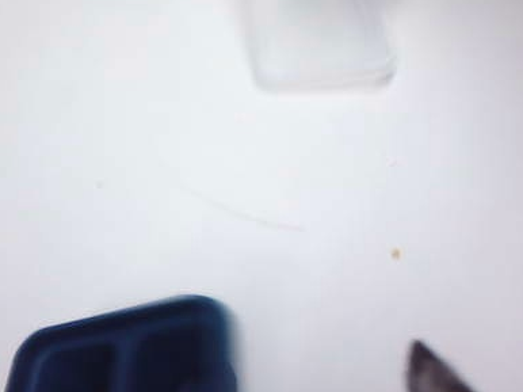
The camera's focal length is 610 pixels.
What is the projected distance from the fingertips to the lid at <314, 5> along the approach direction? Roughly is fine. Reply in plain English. That'd be 26 centimetres.
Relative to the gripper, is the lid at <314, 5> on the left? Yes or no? no
